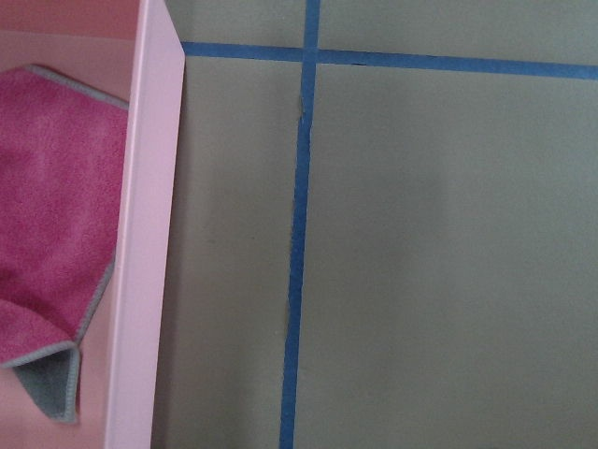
> I'm wondering how far the point at (x=327, y=94) is from the point at (x=283, y=407). Report lengths in millimeters. No need to be exact. Digits only.
230
> Tell me how far into the scene the point at (x=78, y=14) sits, measured from the camera. Report lengths in millimeters. No need to be exact. Digits only.
286
> Based on this photo, what's the distance between the point at (x=149, y=226) and the point at (x=78, y=14), in millimeters? No need to be exact. Digits only.
156
> Compute the depth of the point at (x=21, y=321) in camera coordinates. Report lengths in millimeters. No need to be exact. Digits only.
286
> I'd like to know which is nearer the camera: the point at (x=327, y=94) or the point at (x=149, y=226).
point at (x=149, y=226)
> how far away is the point at (x=21, y=321) from the point at (x=33, y=54)
Report lengths in millimeters. No need to be exact. Digits only.
190
> Camera-to-point at (x=283, y=407) range, in millimeters? No need to be exact. Digits only.
312
> Depth to the point at (x=106, y=221), please. Report lengths in millimeters. No need to be exact. Digits only.
309
